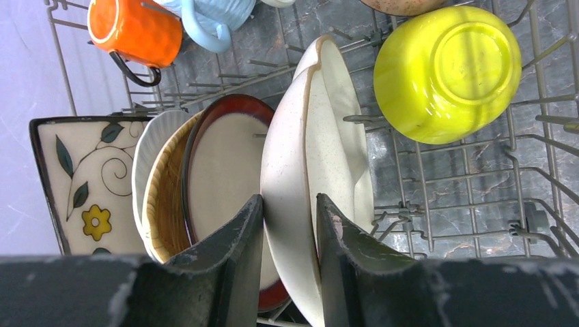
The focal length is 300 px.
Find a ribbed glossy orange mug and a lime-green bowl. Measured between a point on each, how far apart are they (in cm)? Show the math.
Ribbed glossy orange mug: pixel (135, 30), depth: about 36.2 cm
Lime-green bowl: pixel (447, 69), depth: about 21.0 cm
Difference in the image plane: about 32.2 cm
Depth difference = 36.2 - 21.0 = 15.2 cm
Total distance = sqrt(difference in the image plane^2 + depth difference^2) = sqrt(32.2^2 + 15.2^2) = 35.6 cm
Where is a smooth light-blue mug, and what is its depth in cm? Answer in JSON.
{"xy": [212, 17], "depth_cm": 31.9}
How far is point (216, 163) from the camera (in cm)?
25.1
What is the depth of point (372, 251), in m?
0.08
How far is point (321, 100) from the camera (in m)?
0.22
